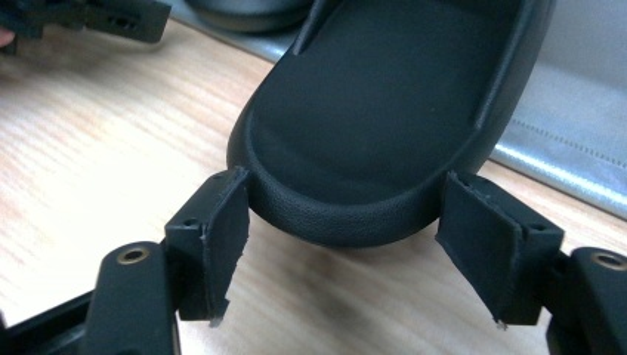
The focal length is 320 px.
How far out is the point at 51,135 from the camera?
16.2cm

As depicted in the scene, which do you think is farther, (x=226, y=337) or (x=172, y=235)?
(x=226, y=337)

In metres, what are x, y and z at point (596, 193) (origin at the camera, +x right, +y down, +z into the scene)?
(0.123, 0.007, 0.138)

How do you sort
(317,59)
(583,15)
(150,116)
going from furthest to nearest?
(583,15) → (150,116) → (317,59)

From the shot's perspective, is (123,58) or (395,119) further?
(123,58)

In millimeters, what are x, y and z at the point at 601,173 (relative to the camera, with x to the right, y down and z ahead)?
(132, -2, 146)

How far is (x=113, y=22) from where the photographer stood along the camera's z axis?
0.535ft

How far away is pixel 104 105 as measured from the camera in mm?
173

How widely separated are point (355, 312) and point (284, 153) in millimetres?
65

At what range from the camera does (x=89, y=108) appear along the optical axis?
172 mm

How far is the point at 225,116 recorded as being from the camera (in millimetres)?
170

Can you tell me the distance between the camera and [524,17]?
0.341 ft

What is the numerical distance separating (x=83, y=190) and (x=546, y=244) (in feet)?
0.566

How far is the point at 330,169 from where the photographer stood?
9.9 cm

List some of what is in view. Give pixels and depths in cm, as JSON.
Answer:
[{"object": "grey woven mat", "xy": [561, 126], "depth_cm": 16.3}, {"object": "light wooden tabletop", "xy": [96, 170], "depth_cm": 15.1}]

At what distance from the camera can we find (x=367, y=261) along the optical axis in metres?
0.130

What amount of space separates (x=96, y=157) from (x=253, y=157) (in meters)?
0.102

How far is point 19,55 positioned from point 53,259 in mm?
143
